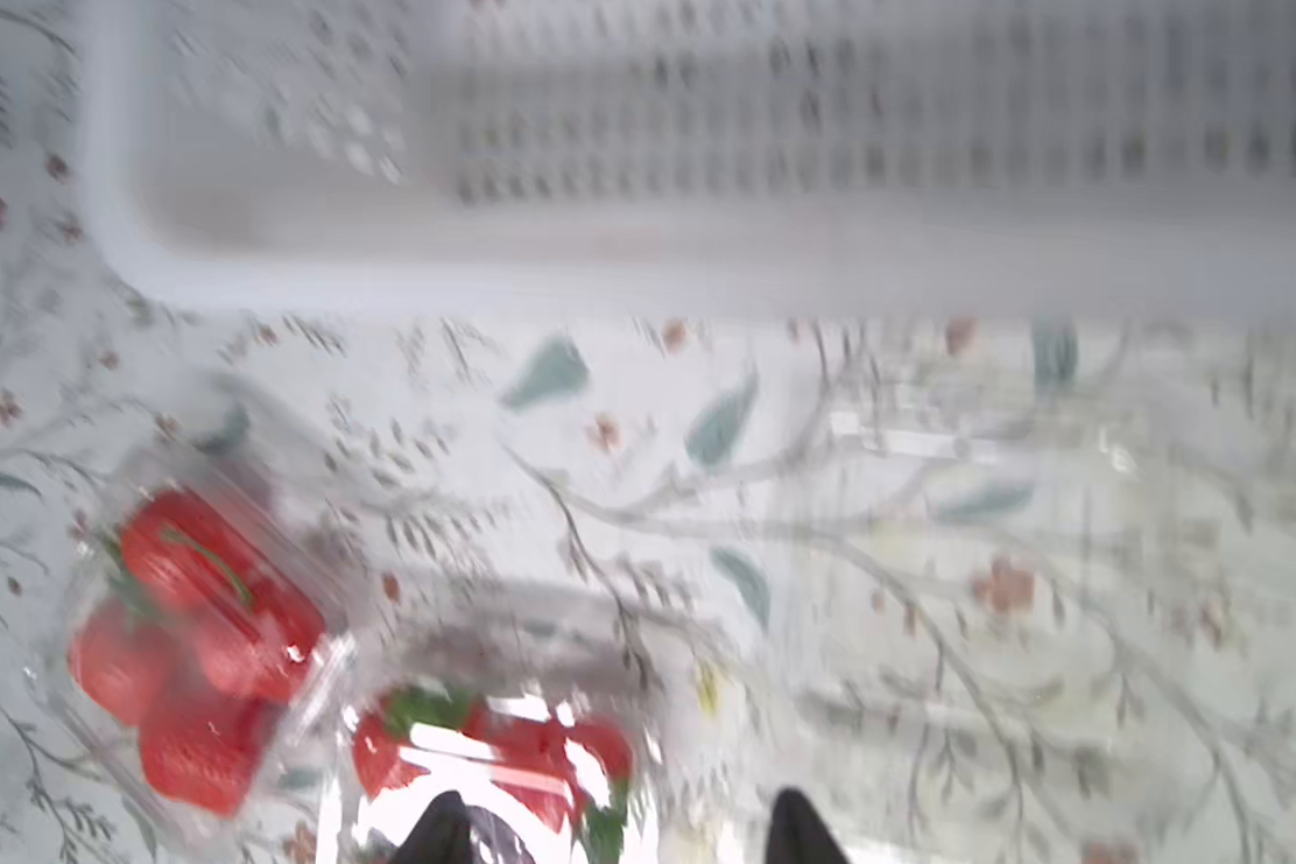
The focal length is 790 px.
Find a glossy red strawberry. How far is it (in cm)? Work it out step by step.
Location: (120, 651)
Edge pixels: (91, 697), (149, 623)
Apparent size = sqrt((149 - 91)^2 + (697 - 623)^2) = 94 px
Physical size: about 3.2 cm
Depth = focal length * physical size / apparent size = 790 * 3.2 / 94 = 26.9 cm
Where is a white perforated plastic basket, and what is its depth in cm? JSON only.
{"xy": [866, 5], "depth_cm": 23.9}
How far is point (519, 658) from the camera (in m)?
0.262
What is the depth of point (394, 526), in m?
0.277
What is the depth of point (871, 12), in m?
0.239
